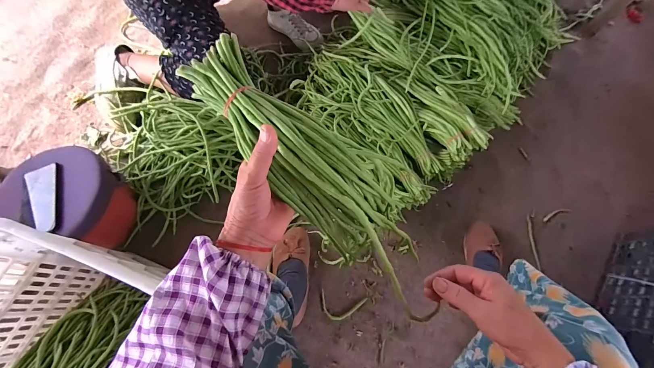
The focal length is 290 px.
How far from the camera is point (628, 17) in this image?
1052 mm

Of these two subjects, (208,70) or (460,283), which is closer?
(208,70)

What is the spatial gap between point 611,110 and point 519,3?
540mm

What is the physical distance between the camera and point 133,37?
98.9 cm

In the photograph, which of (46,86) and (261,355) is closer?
(261,355)

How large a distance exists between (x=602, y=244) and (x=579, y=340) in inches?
25.32

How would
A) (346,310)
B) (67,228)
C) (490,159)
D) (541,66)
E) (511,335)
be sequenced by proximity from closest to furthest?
(511,335) → (67,228) → (346,310) → (490,159) → (541,66)

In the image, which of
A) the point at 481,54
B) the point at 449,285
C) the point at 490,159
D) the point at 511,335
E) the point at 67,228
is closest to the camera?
the point at 511,335

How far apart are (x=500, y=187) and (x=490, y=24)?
459mm

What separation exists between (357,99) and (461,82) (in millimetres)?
310

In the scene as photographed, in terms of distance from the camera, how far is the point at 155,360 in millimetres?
247

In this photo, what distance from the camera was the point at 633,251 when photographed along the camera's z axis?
724mm

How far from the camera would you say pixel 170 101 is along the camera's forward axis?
75.6 cm

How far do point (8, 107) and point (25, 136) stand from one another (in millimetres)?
115

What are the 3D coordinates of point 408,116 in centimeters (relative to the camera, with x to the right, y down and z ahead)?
(21.2, -17.5, 75.5)

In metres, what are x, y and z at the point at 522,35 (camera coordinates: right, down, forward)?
(0.572, -0.435, 0.847)

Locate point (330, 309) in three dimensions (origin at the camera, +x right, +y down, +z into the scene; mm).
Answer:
(7, 303, 701)

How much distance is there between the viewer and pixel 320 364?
2.145 ft

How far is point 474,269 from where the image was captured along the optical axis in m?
0.35

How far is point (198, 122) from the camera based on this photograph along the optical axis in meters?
0.73

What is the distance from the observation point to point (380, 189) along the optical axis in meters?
0.34

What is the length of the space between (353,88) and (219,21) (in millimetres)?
388

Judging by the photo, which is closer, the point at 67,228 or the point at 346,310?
the point at 67,228
